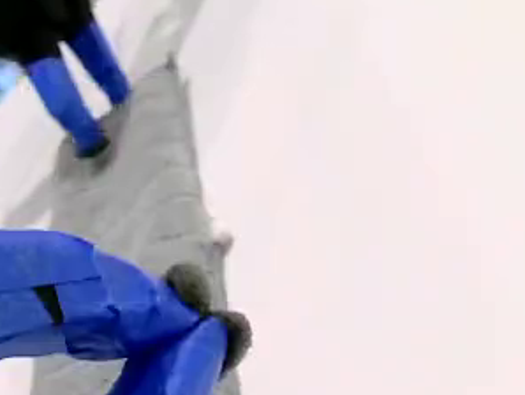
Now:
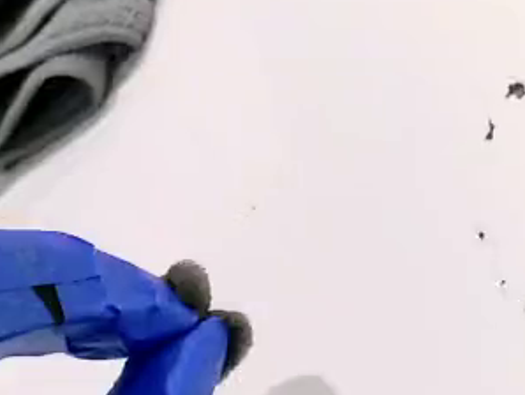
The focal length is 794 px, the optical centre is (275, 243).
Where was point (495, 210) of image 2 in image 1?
out of view
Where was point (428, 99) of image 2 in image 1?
[471, 364]
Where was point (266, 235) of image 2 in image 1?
out of view
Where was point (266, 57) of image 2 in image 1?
[338, 315]
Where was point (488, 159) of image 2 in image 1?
out of view
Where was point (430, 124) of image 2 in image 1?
[472, 383]
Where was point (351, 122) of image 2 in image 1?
[409, 375]
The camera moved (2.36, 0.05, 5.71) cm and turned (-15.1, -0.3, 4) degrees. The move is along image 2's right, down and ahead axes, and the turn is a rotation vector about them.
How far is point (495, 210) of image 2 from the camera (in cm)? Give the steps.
Same point in image 1: out of view, so can't triangulate
Depth by eye ≈ 14.2 cm
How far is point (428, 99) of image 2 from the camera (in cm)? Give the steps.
Same point in image 1: (471, 364)
Lens distortion: small
Without the rotation = (471, 364) rotated by (15.1, 0.3, -4) degrees = (475, 139)
Disparity in x = 475 - 428 = 47 px
Pixels from centre = 475 - 275 = 200 px
Depth = (focal length × move right - pixels from centre × move ahead) / disparity = (794 × 2.36 - 200 × 5.71) / 47 = (1873.84 - 1142) / 47 = 731.84 / 47 = 15.6 cm
